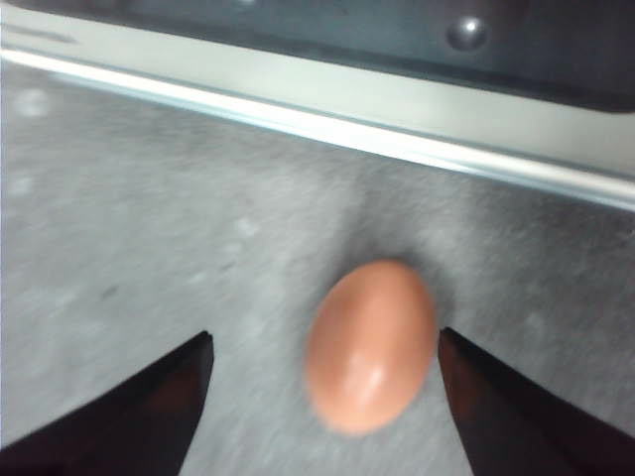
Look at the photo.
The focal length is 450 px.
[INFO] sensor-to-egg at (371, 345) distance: 14.6 cm
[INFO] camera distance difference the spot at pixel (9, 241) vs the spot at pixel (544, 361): 5.7 cm
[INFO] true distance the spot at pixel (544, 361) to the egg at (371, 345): 7.2 cm
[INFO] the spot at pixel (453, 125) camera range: 15.0 cm
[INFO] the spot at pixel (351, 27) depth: 19.3 cm
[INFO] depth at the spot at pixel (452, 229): 18.7 cm
